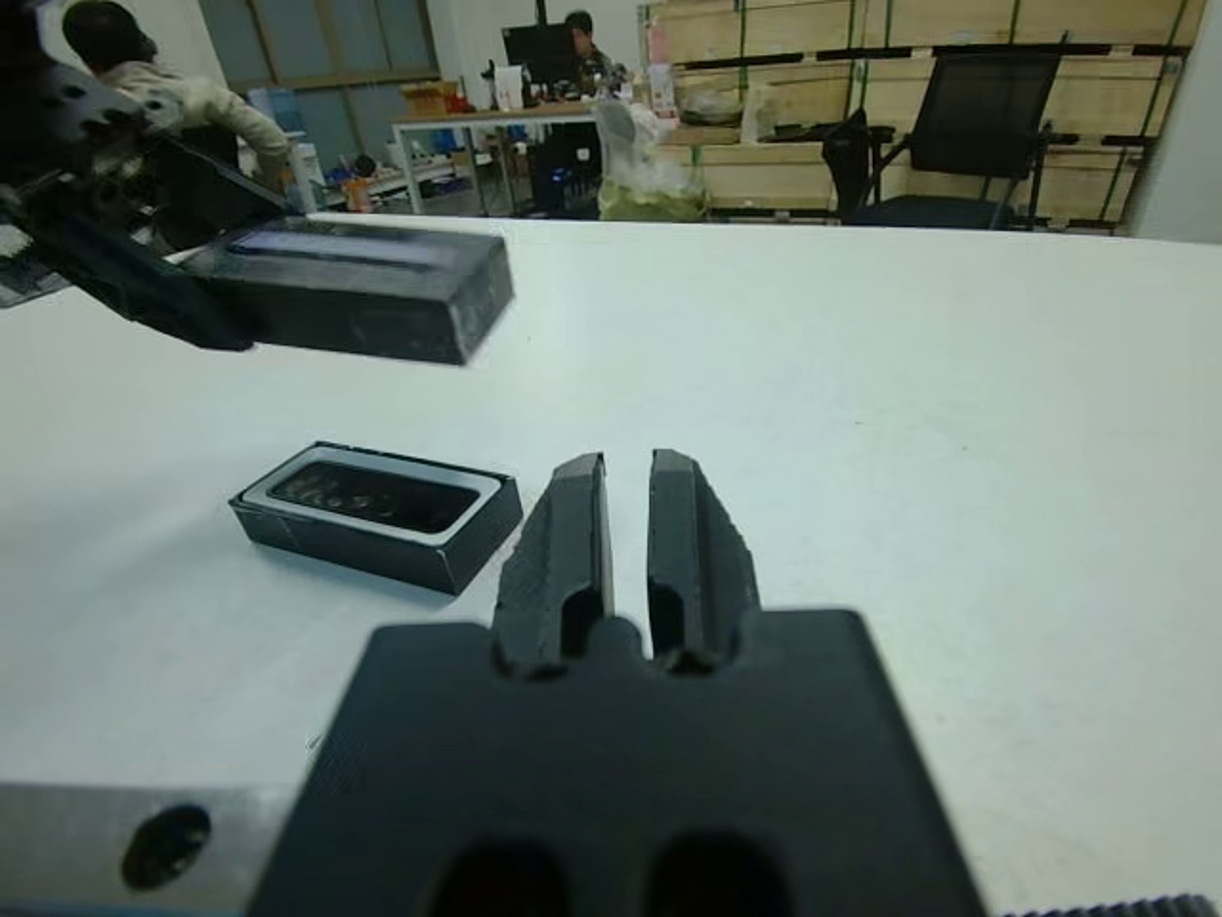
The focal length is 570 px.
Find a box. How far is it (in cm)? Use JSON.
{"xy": [409, 520], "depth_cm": 20.6}
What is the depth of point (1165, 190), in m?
1.856
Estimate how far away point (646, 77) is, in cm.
261.5
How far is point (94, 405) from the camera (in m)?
0.356
